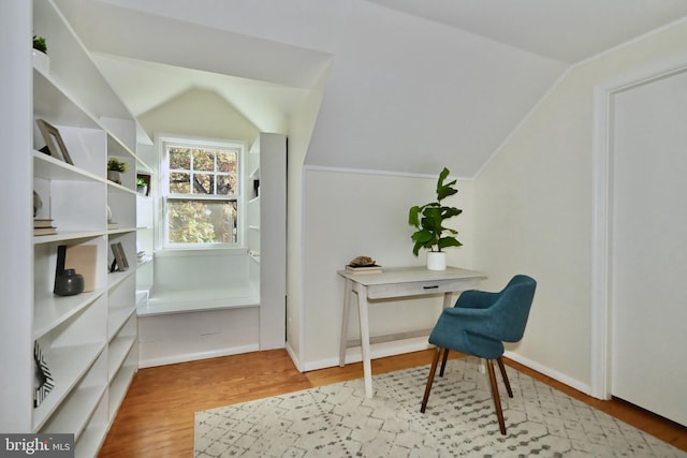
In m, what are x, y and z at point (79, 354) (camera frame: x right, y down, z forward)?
(-1.34, 0.64, 1.60)

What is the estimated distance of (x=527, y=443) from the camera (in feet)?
5.77

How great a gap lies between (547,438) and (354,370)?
138 centimetres

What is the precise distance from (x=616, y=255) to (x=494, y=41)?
1.70 meters

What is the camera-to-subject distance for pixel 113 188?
2174mm

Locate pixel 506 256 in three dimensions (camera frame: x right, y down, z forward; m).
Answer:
(1.51, 0.26, 2.91)

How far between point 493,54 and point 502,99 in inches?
18.7

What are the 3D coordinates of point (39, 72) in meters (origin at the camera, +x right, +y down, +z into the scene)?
(-1.03, -0.53, 1.07)

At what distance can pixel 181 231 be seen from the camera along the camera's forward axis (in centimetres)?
370

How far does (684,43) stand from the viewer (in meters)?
1.83

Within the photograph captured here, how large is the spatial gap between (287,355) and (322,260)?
1.01m

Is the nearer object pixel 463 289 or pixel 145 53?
pixel 145 53

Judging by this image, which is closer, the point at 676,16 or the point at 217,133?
the point at 676,16

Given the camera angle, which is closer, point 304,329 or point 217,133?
point 304,329

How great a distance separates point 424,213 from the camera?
270 cm

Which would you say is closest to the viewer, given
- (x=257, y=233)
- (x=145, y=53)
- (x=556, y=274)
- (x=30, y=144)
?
(x=30, y=144)

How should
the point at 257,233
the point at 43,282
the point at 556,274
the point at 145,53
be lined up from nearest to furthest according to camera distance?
the point at 43,282, the point at 145,53, the point at 556,274, the point at 257,233

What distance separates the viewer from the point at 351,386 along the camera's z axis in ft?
7.81

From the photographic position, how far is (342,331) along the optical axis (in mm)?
2654

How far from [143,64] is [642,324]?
158 inches

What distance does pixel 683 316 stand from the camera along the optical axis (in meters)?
1.89

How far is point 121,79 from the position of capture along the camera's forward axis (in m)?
2.57

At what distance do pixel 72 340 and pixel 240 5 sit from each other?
2.00 metres
